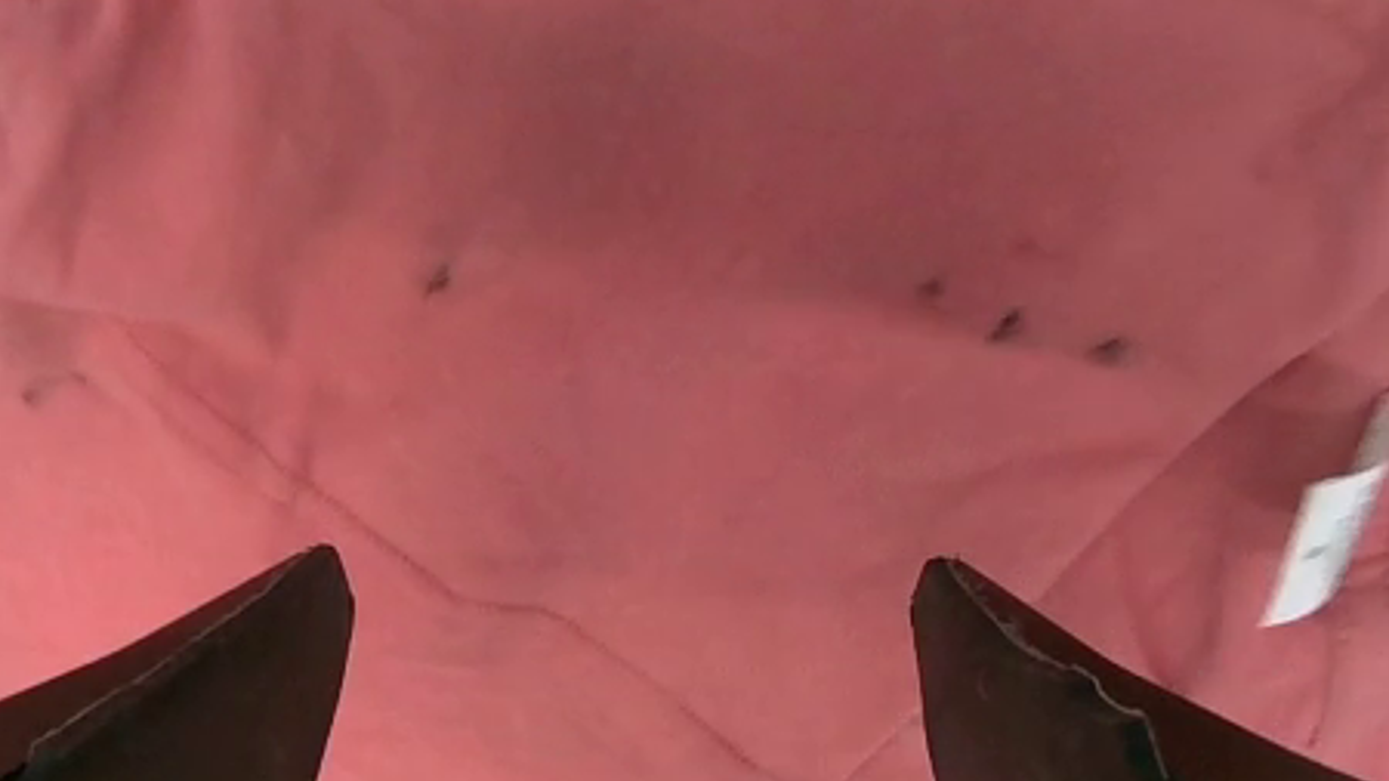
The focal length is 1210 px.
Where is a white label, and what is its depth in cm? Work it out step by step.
Pixel: (1319, 544)
Edge pixels: (1287, 621), (1385, 395)
Size in the image = √((1385 - 1287)² + (621 - 395)²) = 246 px
True size ≈ 3.8 cm
Depth = focal length · true size / size in the image = 1210 · 3.8 / 246 = 18.7 cm
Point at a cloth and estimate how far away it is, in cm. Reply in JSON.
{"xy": [680, 91], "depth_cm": 17.9}
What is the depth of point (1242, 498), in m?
0.195
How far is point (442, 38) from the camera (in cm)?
17.6
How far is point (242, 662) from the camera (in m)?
0.115
